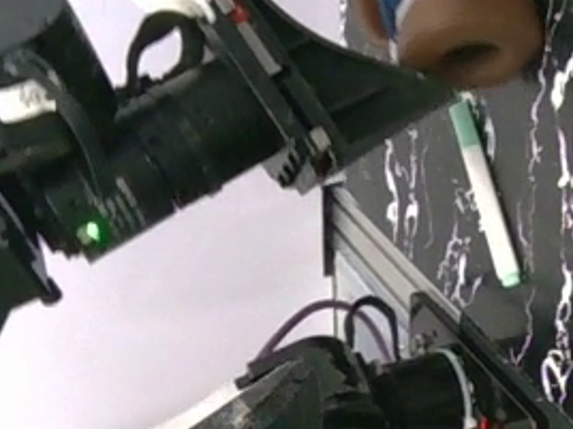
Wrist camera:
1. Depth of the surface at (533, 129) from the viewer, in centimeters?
51.6 cm
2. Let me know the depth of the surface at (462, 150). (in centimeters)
58.8 cm
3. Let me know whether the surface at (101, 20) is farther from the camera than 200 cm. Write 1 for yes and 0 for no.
0
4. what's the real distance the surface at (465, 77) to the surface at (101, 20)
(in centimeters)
37.9 cm
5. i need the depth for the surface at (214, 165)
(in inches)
18.0 in
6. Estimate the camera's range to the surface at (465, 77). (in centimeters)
49.9 cm
